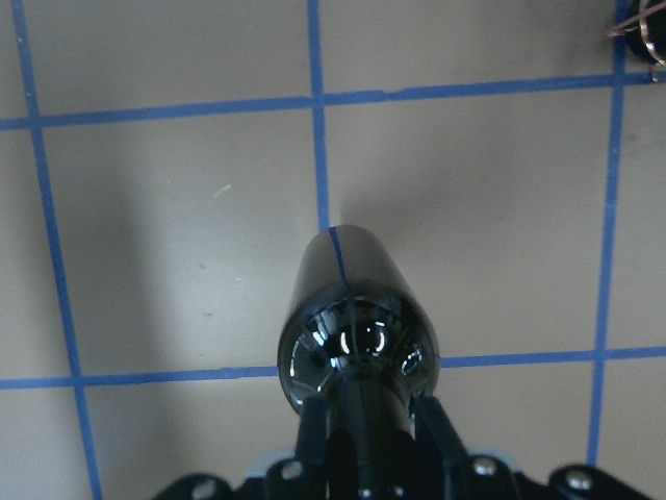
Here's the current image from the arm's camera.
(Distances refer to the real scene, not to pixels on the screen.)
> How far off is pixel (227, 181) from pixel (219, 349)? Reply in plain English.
Pixel (219, 349) and pixel (227, 181) are 15.4 cm apart.
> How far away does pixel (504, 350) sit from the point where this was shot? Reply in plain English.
The camera is separated from pixel (504, 350) by 43.8 cm.
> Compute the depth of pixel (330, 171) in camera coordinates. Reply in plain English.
Pixel (330, 171) is at a depth of 40.9 cm.
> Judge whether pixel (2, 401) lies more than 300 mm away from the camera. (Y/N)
Y
